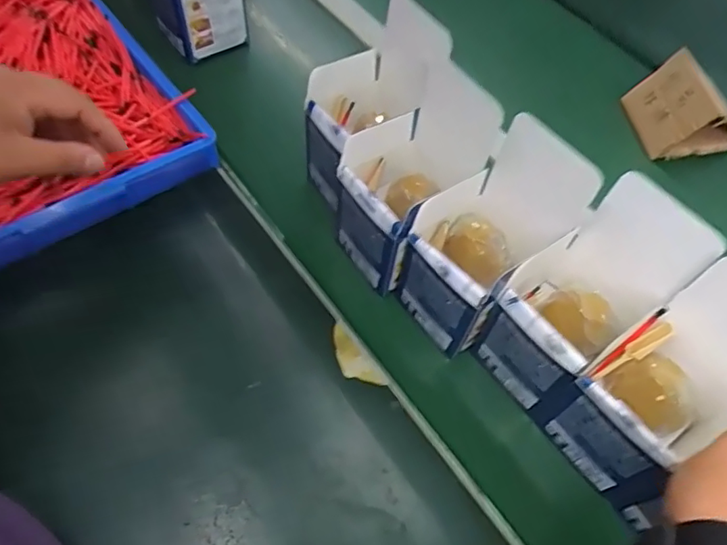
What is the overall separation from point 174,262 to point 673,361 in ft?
1.441

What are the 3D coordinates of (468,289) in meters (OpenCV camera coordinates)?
(0.080, 0.013, 0.409)

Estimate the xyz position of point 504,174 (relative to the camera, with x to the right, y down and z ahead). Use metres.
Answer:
(0.112, -0.078, 0.432)

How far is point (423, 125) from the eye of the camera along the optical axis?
19.06 inches

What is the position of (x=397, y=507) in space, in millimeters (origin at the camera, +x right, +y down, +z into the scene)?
(26, 177, 404)

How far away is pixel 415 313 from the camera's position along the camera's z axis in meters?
0.485

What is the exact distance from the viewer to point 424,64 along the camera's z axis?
45.9 cm

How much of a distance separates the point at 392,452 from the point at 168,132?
1.198ft

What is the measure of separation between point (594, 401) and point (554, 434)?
75mm

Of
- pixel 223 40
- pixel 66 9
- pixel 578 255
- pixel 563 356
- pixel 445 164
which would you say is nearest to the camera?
pixel 563 356

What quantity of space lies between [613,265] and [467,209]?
122mm

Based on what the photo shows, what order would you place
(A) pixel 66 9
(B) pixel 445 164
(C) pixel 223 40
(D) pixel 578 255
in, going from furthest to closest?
(C) pixel 223 40
(A) pixel 66 9
(B) pixel 445 164
(D) pixel 578 255

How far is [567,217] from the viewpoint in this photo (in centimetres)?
40.0

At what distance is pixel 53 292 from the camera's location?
49.7 centimetres

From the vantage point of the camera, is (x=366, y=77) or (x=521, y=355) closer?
(x=521, y=355)

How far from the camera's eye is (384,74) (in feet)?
1.715

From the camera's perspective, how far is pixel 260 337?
50.7 centimetres

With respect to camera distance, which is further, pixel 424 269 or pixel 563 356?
pixel 424 269

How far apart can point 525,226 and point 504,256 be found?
0.101 feet

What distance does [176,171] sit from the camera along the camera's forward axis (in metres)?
0.523

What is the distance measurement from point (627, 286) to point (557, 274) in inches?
2.20

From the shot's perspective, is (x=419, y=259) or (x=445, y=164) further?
(x=445, y=164)

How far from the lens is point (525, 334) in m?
0.400
